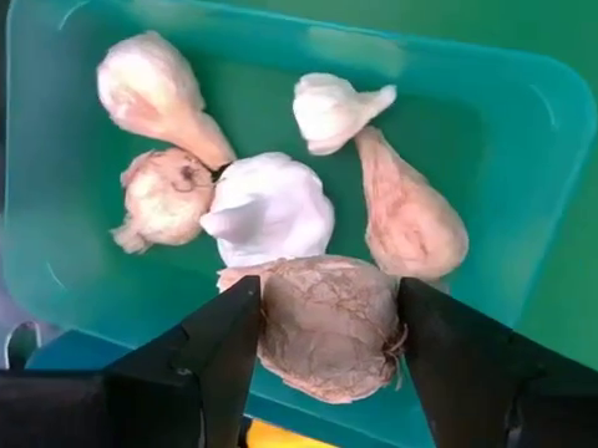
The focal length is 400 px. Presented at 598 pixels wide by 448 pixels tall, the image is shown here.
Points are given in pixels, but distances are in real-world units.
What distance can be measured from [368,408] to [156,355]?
0.133m

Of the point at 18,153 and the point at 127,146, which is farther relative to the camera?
the point at 127,146

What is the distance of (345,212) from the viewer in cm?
19.1

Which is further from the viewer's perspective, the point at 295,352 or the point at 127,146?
the point at 127,146

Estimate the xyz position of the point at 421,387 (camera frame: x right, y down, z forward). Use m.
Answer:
(0.026, 0.035, 0.087)

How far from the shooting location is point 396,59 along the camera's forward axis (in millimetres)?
158

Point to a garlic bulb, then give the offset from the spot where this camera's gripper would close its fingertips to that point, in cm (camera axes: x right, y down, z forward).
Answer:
(328,326), offset (0.1, 0.4, -1.5)

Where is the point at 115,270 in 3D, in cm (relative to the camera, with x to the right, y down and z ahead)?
(-9.8, 2.5, 20.9)

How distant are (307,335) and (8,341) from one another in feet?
0.473

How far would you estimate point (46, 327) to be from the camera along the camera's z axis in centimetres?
17.4

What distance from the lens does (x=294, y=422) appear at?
0.168 m

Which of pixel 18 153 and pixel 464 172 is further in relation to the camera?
pixel 464 172

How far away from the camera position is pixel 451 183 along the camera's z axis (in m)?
0.178

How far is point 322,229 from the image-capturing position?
16.7 cm

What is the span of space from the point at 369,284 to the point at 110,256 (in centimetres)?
16.2

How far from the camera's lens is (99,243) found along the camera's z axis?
20.5 centimetres

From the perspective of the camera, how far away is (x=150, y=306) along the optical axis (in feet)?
0.661

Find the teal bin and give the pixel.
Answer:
[531,137]

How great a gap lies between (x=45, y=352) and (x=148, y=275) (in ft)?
0.198
